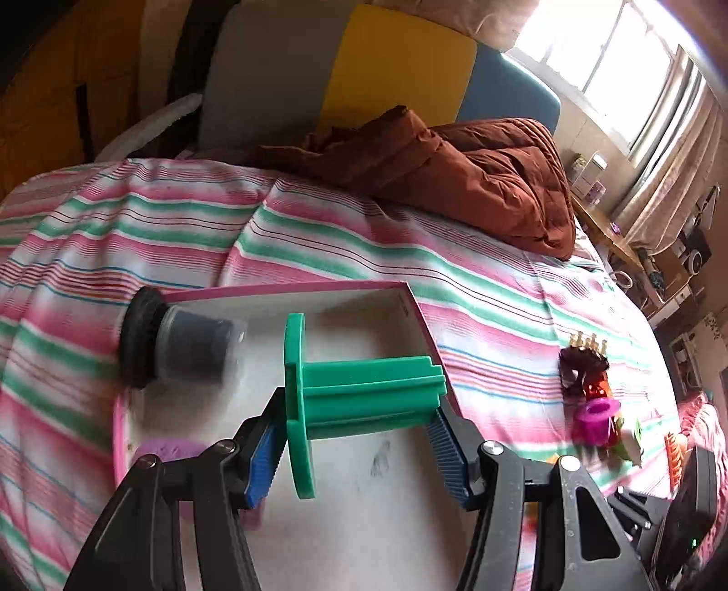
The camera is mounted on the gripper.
**Question:** Say the depth of the surface at x=484, y=333. Measure in mm. Leave out the unit.
**Answer:** 238

**Question:** How far are the surface at x=315, y=107 and the surface at x=177, y=258 from each other? Measure in mm. Leave out the unit.
**Answer:** 686

**Question:** What's nearer the camera in this picture, the surface at x=315, y=107 or the surface at x=195, y=358?
**Answer:** surface at x=195, y=358

**Question:** I want the depth gap: how far behind the surface at x=481, y=481 is the surface at x=418, y=525? Measure in mm. Leave out the unit.
**Answer:** 65

